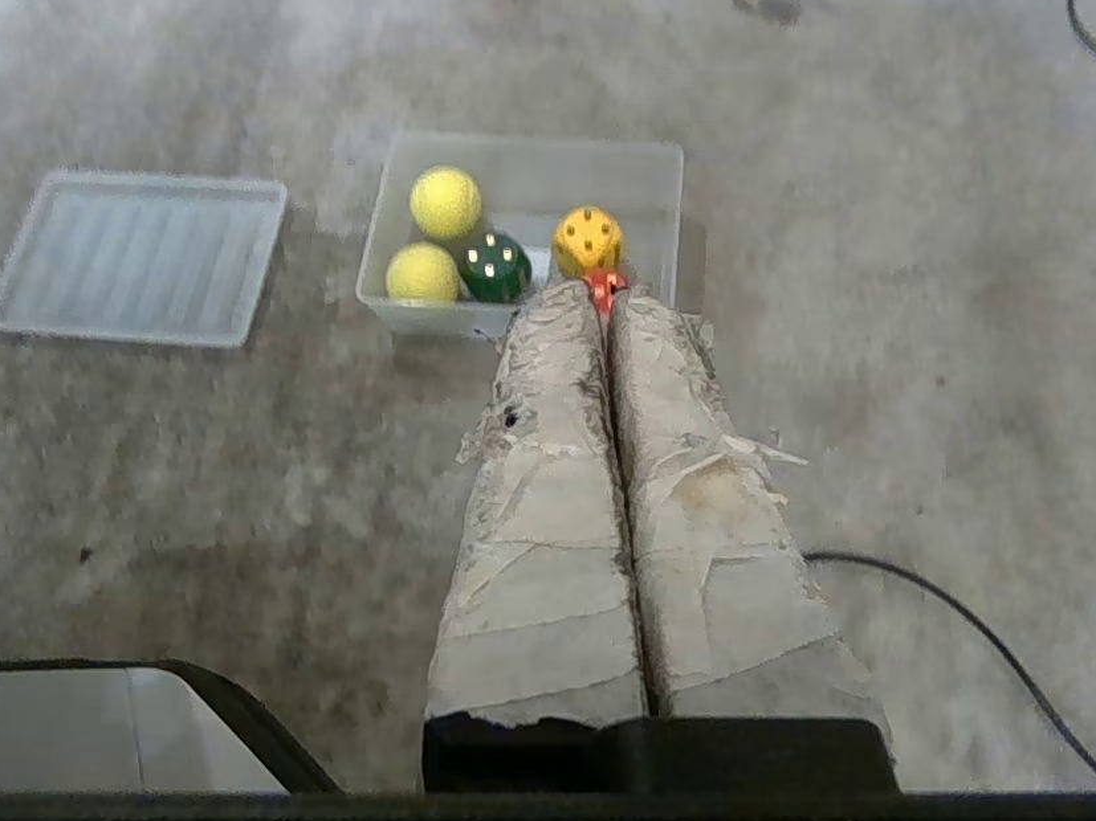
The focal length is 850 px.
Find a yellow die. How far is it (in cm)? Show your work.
Pixel: (586, 236)
Edge pixels: (554, 242), (622, 242)
Apparent span = 622 - 554 = 68 px
Physical span ≈ 5.9 cm
Distance from the camera = focal length * physical span / apparent span = 850 * 5.9 / 68 = 73.8 cm
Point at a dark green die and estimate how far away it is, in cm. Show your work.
Pixel: (492, 262)
Edge pixels: (465, 283), (525, 254)
Apparent span = sqrt((525 - 465)^2 + (283 - 254)^2) = 67 px
Physical span ≈ 5.7 cm
Distance from the camera = focal length * physical span / apparent span = 850 * 5.7 / 67 = 72.3 cm
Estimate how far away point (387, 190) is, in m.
0.768
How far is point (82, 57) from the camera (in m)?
0.958
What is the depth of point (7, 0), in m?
1.011
